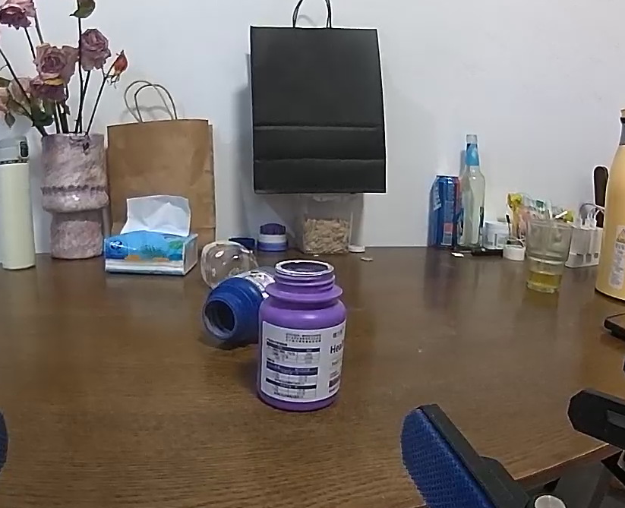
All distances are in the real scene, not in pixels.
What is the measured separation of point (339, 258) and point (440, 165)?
0.376 metres

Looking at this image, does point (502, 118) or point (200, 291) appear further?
point (502, 118)

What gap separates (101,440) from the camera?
260 millimetres

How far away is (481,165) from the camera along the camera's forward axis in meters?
1.095

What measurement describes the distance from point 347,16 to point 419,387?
847mm

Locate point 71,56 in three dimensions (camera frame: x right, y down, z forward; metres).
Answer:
(-0.382, -0.338, 0.655)

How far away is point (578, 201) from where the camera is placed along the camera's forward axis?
1.208 m

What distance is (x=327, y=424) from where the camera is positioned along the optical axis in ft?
1.016

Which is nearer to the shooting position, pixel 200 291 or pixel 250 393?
pixel 250 393

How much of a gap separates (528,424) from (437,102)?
873 mm

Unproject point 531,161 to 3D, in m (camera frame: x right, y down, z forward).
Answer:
(0.593, -0.241, 1.136)

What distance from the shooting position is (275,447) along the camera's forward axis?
0.909 feet

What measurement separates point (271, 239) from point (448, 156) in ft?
1.559

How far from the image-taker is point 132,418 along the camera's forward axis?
11.48 inches

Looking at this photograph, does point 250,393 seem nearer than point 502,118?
Yes

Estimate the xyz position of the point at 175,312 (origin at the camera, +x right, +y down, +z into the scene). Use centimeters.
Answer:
(-15.9, 6.8, 52.6)

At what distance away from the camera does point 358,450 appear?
0.280 meters

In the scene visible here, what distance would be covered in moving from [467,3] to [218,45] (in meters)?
0.635

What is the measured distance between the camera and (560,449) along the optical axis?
0.273 m

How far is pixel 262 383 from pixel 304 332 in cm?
5.7

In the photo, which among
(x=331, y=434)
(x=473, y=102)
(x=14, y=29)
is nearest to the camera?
(x=331, y=434)

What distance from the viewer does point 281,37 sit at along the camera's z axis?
0.812 m

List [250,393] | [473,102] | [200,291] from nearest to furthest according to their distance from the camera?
[250,393], [200,291], [473,102]
